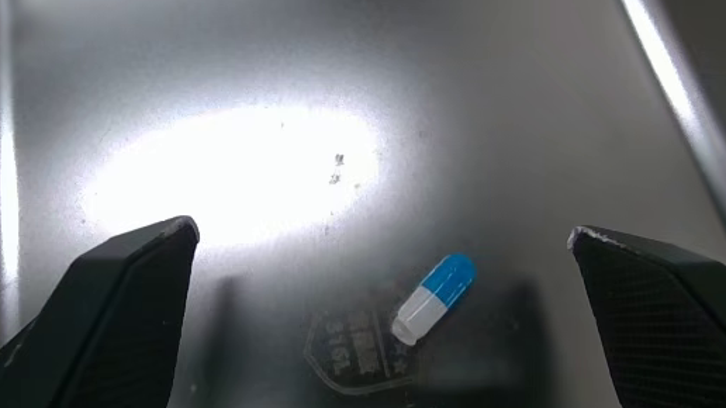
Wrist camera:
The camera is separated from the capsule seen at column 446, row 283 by 0.113 meters.
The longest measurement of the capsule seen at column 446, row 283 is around 0.022 meters.
